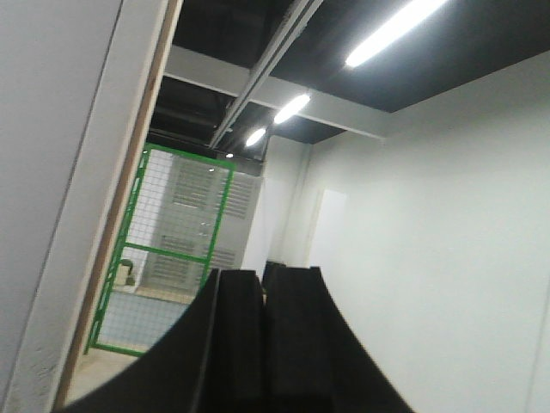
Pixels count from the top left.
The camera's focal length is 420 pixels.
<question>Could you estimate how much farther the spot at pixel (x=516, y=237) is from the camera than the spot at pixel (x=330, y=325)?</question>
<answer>282.6 cm.</answer>
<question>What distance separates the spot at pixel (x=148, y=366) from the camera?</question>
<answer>7.8 cm.</answer>
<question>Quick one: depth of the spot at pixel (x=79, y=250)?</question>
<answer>46.0 cm.</answer>
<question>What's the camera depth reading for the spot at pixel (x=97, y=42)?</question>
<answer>48.3 cm.</answer>
